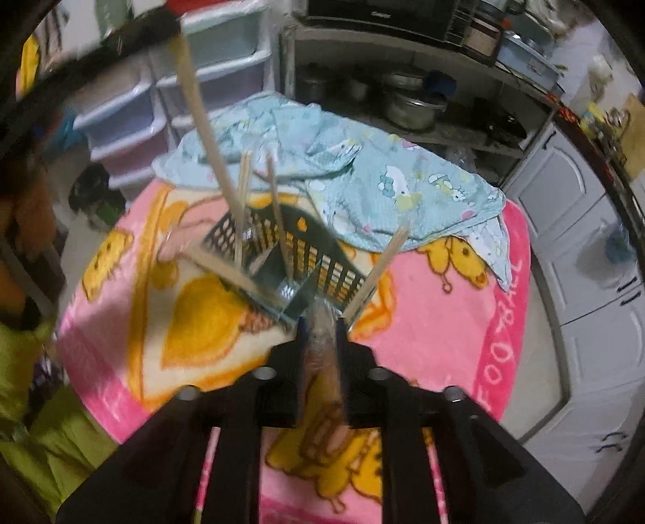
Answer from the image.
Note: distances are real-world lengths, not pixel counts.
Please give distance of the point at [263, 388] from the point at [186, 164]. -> Around 50.6 cm, point to point.
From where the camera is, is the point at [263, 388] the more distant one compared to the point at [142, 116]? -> no
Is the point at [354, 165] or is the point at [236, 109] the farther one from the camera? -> The point at [236, 109] is farther.
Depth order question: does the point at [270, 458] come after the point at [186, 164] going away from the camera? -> no
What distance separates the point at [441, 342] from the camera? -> The point at [441, 342] sits about 31.9 cm away.
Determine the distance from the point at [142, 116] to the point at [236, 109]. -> Approximately 38.4 cm.
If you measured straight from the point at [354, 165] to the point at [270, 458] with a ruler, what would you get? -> They're about 46.8 cm apart.
